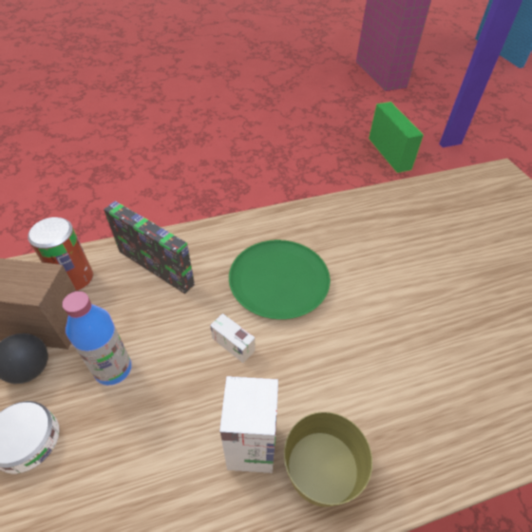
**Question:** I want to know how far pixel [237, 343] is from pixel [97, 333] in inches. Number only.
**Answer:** 7.8

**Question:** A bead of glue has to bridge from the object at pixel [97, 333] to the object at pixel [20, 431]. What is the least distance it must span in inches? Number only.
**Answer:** 2.7

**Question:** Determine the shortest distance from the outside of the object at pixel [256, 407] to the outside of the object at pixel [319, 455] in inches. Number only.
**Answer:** 0.5

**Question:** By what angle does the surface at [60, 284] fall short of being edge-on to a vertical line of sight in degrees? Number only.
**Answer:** 0

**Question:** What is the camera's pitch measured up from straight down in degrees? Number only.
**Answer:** 40

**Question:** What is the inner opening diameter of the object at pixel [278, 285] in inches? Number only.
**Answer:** 6.8

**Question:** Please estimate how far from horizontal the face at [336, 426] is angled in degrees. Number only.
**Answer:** 81

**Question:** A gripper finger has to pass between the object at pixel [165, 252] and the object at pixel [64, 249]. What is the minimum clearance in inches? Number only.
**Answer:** 2.3

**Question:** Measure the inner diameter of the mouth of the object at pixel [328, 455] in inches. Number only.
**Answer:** 4.1

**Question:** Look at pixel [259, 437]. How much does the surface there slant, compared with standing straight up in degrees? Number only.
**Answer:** 2

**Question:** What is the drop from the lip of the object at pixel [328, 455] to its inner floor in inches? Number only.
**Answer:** 2.1

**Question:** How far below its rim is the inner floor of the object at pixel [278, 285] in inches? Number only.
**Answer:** 0.4

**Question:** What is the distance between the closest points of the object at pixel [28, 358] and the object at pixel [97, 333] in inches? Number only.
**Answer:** 2.3

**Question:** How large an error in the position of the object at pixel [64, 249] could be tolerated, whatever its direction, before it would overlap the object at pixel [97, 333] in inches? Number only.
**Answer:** 5.5

